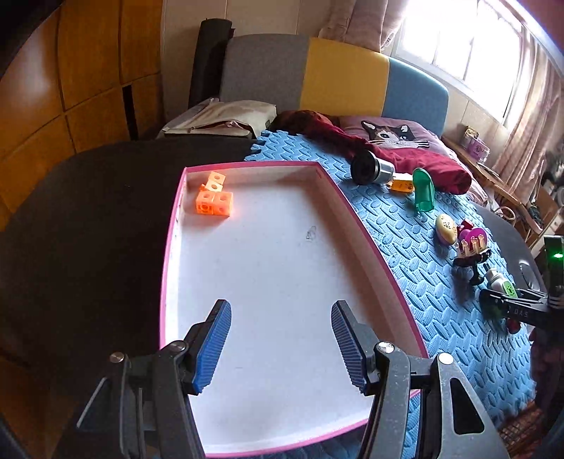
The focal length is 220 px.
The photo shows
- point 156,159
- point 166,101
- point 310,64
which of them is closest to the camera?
point 156,159

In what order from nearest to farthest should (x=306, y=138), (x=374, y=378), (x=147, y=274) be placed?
(x=374, y=378) < (x=147, y=274) < (x=306, y=138)

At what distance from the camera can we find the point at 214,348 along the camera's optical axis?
8.5cm

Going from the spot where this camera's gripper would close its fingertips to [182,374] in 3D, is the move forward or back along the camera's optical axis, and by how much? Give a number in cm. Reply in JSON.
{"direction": "back", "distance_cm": 7.0}

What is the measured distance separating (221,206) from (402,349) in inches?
8.96

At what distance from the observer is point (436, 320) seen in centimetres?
18.0

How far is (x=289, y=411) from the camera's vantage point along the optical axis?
12.1 cm

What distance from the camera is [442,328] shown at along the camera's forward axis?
0.569ft

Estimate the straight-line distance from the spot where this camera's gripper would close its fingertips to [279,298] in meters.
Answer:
0.052

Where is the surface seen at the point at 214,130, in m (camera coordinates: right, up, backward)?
(-0.172, 0.305, -0.493)

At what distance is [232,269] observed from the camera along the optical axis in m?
0.195

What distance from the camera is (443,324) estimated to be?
0.578 ft

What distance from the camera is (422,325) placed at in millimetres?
176

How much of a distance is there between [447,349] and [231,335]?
218mm

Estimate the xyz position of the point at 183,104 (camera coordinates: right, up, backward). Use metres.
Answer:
(-0.606, 0.887, -1.041)

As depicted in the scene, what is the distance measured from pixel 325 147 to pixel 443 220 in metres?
0.276

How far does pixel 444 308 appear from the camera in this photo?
190mm

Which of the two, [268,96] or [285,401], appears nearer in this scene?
[285,401]

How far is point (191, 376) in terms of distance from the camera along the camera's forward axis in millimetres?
60

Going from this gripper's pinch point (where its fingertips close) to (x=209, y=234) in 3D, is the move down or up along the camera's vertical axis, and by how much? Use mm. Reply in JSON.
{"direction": "up", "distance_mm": 47}

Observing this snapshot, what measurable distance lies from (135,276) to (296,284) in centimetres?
17.2

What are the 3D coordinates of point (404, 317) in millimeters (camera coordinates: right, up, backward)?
(106, -60, -154)

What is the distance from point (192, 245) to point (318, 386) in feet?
0.563

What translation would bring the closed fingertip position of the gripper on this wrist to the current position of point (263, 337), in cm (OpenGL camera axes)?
(-1.2, -3.6, -2.7)

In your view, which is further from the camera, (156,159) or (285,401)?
(156,159)

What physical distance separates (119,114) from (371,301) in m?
1.218

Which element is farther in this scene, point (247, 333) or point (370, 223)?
point (370, 223)
